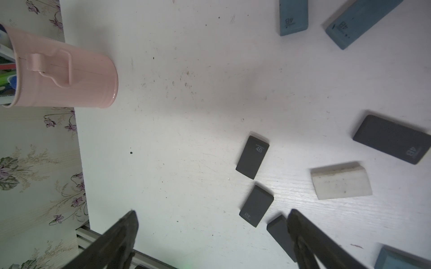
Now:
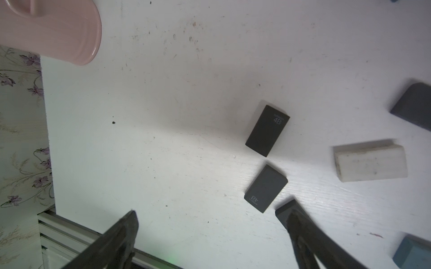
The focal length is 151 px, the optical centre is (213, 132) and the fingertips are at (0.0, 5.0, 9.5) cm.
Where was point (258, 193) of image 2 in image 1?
[250, 210]
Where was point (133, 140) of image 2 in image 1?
[147, 167]
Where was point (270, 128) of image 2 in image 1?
[254, 156]
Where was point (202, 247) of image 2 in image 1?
[209, 257]
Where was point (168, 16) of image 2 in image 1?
[167, 68]
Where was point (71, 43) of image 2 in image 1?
[96, 95]
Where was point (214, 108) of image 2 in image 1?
[209, 139]
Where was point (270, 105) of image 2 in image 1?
[253, 136]
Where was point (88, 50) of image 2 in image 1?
[109, 97]
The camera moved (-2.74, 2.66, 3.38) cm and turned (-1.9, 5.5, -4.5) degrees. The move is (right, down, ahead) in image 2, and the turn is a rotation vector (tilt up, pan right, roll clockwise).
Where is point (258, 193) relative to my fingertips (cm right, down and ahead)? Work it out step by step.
Same point in image 1: (250, 210)
Lens distortion: small
With the camera's turn undone = (250, 210) rotated by (1.9, -5.5, 4.5) degrees = (229, 205)
Shift in x = 229 - 258 = -29 px
Pixels from centre = 229 - 213 = 16 px
Depth = (focal length * move right - pixels from centre * move ahead) / shift = (151 * (-2.74) - 16 * 3.38) / (-29) = (-413.74 - 54.08) / (-29) = -467.82 / (-29) = 16.1 cm
Right of the camera ≈ 4.8 cm
Down from the camera ≈ 6.0 cm
Offset = (right, down, depth) - fingertips = (4.8, 6.0, 16.1) - (0.0, 5.0, 9.5) = (4.8, 1.0, 6.6) cm
If I closed now, would that point be between the fingertips? no
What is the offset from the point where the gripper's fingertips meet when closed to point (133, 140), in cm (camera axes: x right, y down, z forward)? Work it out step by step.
Same point in image 1: (147, 167)
Lens distortion: small, but non-square pixels can throw off triangulation
Estimated depth ≈ 21.8 cm
Right of the camera ≈ -11.4 cm
Down from the camera ≈ 1.1 cm
Offset = (right, down, depth) - fingertips = (-11.4, 1.1, 21.8) - (0.0, 5.0, 9.5) = (-11.4, -3.9, 12.3) cm
If I closed now, would that point be between the fingertips? no
